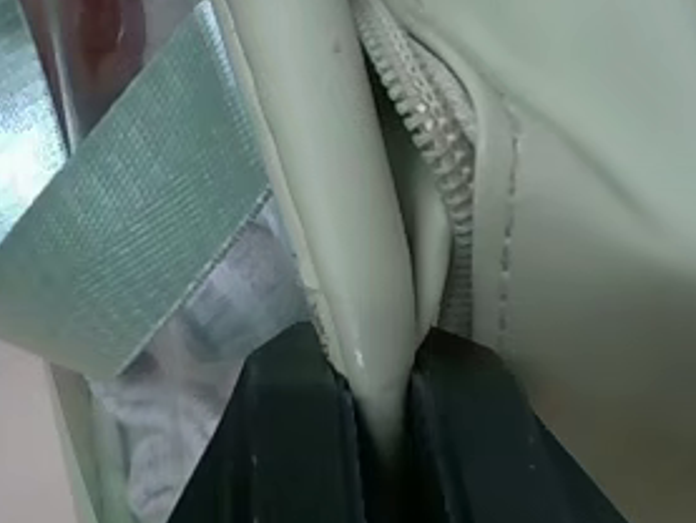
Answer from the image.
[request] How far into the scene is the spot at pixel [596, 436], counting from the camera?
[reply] Looks like 10.1 centimetres.
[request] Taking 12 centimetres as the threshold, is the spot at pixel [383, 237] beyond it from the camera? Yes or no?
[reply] no
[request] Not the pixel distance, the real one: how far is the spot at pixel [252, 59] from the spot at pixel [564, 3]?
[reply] About 3.4 centimetres apart.
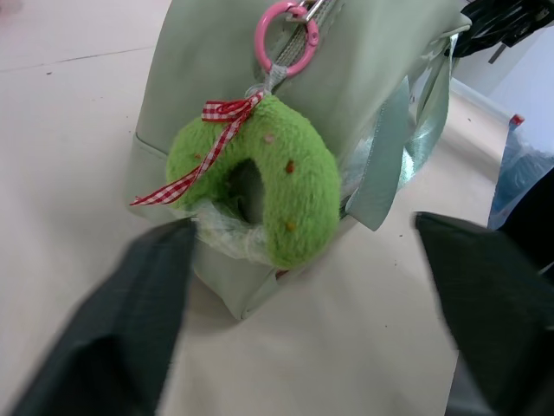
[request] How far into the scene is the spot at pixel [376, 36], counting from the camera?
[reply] Looks like 11.8 centimetres.
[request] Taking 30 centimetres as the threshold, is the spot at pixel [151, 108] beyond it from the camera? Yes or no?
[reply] no
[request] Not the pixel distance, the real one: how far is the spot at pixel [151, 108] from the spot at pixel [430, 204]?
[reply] About 28.5 centimetres apart.
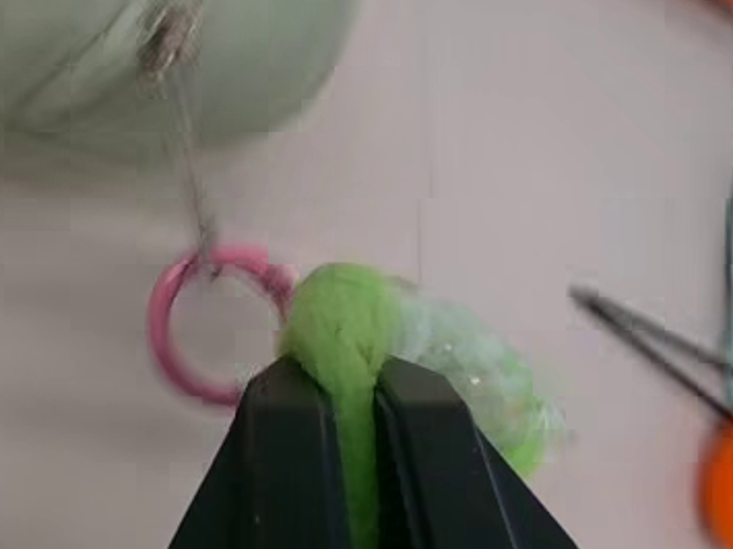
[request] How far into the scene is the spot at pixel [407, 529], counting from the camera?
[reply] Looks like 6.9 centimetres.
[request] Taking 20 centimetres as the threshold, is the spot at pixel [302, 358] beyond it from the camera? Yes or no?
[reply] no
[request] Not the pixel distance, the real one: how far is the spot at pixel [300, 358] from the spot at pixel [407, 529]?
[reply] About 2.6 centimetres apart.
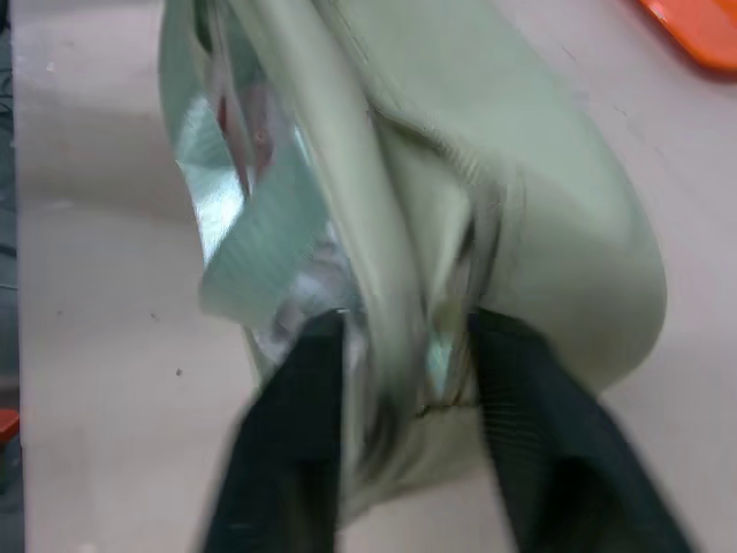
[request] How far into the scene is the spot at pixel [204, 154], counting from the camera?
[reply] Looks like 19.8 centimetres.
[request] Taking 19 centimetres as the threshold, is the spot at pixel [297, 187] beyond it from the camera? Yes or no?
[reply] no
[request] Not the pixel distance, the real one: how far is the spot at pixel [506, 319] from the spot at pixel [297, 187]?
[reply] About 5.1 centimetres apart.
